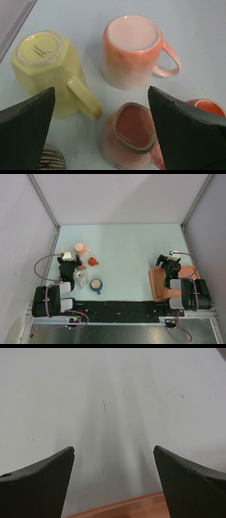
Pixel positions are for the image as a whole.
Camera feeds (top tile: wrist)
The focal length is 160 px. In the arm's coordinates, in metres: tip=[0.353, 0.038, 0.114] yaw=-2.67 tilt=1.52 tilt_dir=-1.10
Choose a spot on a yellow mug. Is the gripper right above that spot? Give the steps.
Yellow mug: at (42, 67)
Where the gripper would land: (102, 110)
Gap right in the image: about -0.057 m
Gap up in the image: about 0.022 m
Image right, in the arm's axes = (cos(yaw), sin(yaw)) = (cos(-2.67), sin(-2.67)) = (-0.891, -0.454)
Image up, in the arm's axes = (-sin(yaw), cos(yaw)) = (0.454, -0.891)
Move = gap right * image right + gap up * image up = -0.057 * (-0.891, -0.454) + 0.022 * (0.454, -0.891) = (0.061, 0.006) m
New position = tip + move = (0.353, 0.038) + (0.061, 0.006) = (0.414, 0.044) m
Distance to move = sqrt(0.061^2 + 0.006^2) = 0.061 m
Lined up (within 0.02 m)? 0.061 >= 0.02, so no
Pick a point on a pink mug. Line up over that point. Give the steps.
Pink mug: at (131, 55)
Where the gripper would land: (102, 110)
Gap right in the image: about 0.036 m
Gap up in the image: about 0.059 m
Image right, in the arm's axes = (cos(yaw), sin(yaw)) = (cos(-2.67), sin(-2.67)) = (-0.891, -0.454)
Image up, in the arm's axes = (-sin(yaw), cos(yaw)) = (0.454, -0.891)
Move = gap right * image right + gap up * image up = 0.036 * (-0.891, -0.454) + 0.059 * (0.454, -0.891) = (-0.005, -0.069) m
New position = tip + move = (0.353, 0.038) + (-0.005, -0.069) = (0.348, -0.031) m
Distance to move = sqrt((-0.005)^2 + (-0.069)^2) = 0.069 m
Lined up to begin with (within 0.02 m)? 0.069 >= 0.02, so no
